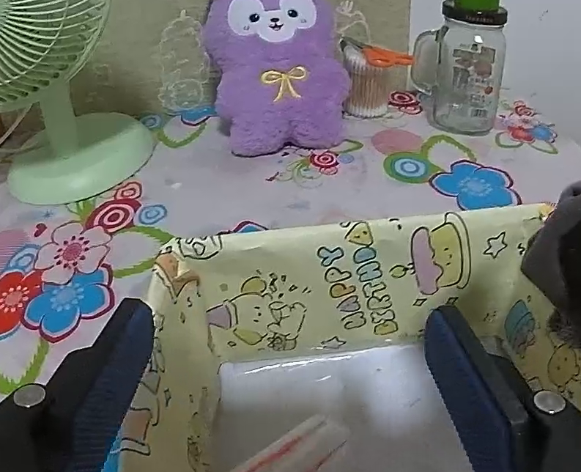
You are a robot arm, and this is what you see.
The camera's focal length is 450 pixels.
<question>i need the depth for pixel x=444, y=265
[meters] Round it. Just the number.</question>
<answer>0.21</answer>
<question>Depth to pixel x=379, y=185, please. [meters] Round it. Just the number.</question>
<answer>0.39</answer>
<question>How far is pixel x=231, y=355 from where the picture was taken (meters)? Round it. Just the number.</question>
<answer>0.24</answer>
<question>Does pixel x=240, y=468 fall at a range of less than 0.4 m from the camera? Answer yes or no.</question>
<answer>Yes</answer>
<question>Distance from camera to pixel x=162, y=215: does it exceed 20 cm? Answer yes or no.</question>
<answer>Yes</answer>
